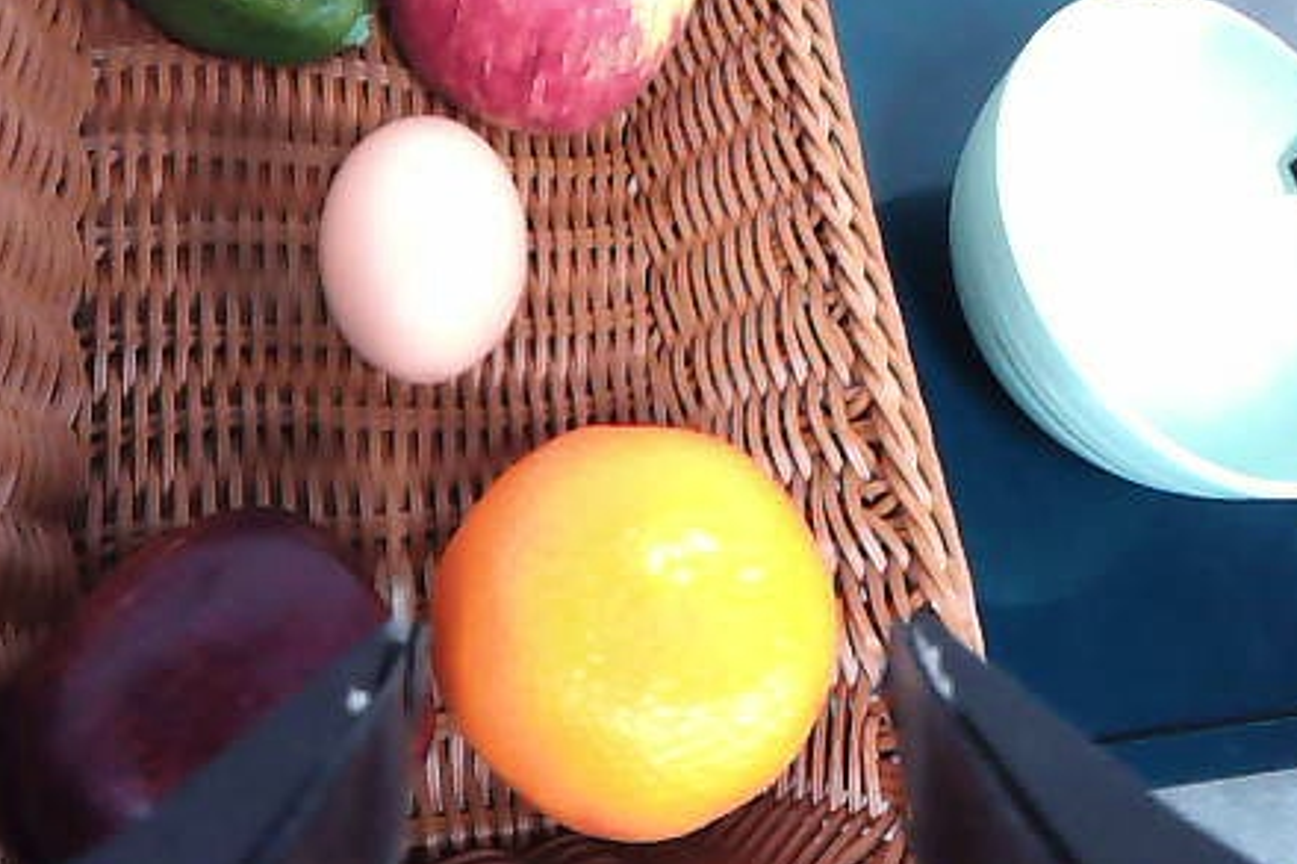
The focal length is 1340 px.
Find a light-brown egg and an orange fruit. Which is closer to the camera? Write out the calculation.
Light-brown egg: pixel (422, 249), depth ≈ 27.0 cm
Orange fruit: pixel (635, 632), depth ≈ 23.5 cm
Compare the depths: 23.5 < 27.0
Closer to the camera: orange fruit
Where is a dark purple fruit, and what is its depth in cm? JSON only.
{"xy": [178, 664], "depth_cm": 20.6}
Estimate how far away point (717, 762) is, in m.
0.237
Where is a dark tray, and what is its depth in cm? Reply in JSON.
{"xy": [1165, 638], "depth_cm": 35.8}
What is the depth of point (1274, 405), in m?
0.365
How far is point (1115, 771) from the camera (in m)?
0.097
